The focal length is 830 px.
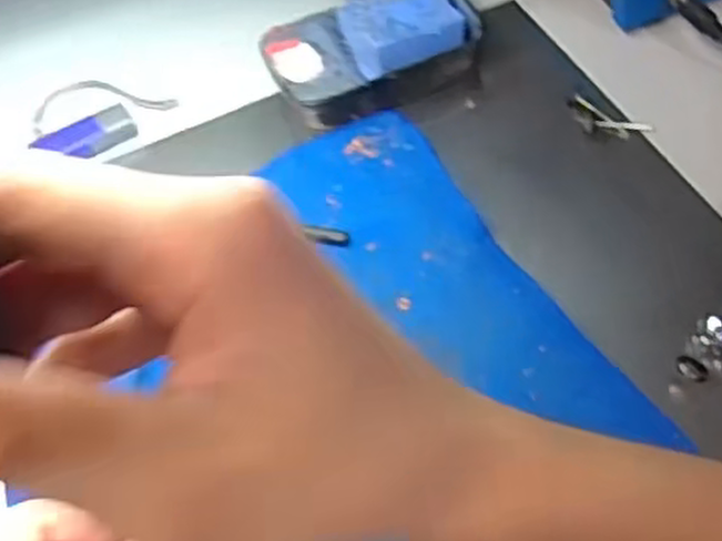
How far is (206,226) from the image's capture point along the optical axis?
0.17 meters

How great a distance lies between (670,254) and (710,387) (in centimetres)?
7.3

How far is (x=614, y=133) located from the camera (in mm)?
473

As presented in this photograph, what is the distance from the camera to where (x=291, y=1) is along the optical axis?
0.59 meters

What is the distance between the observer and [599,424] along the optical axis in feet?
1.24

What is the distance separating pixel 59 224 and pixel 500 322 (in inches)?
10.75

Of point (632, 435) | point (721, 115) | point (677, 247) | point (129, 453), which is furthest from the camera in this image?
point (721, 115)

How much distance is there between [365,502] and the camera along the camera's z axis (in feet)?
0.58

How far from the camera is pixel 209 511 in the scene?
16.8cm

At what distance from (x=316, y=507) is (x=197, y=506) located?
0.02 metres

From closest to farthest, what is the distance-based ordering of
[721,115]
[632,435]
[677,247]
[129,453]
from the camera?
[129,453] < [632,435] < [677,247] < [721,115]

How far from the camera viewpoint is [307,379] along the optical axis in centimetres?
17.2

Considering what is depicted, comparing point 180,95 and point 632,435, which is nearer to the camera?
point 632,435

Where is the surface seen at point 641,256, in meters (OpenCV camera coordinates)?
(0.148, -0.007, 0.425)

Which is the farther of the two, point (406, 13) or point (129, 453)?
point (406, 13)

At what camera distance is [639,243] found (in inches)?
16.90

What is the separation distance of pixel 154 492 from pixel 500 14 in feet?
1.51

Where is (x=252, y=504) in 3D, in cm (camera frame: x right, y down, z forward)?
(-2.0, 4.5, 16.9)

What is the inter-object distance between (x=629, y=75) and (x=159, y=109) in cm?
29.5

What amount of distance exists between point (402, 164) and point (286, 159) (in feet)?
0.22

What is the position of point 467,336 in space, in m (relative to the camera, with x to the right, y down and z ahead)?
(0.053, 0.032, 0.409)

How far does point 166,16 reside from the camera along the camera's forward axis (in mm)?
590

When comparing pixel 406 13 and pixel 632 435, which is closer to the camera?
pixel 632 435
